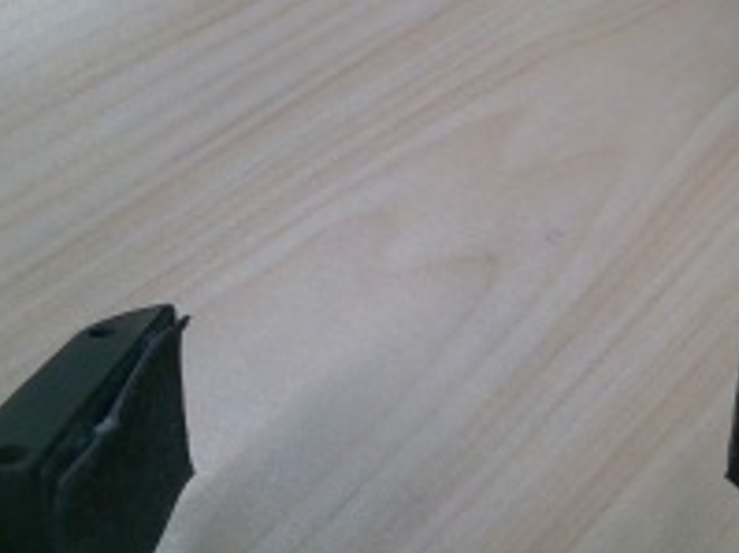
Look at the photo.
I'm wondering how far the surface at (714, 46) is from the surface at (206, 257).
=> 13.3 cm
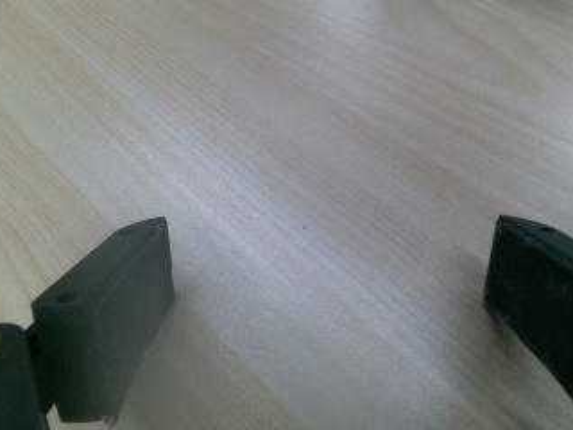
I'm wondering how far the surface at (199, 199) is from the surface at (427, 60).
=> 9.8 cm
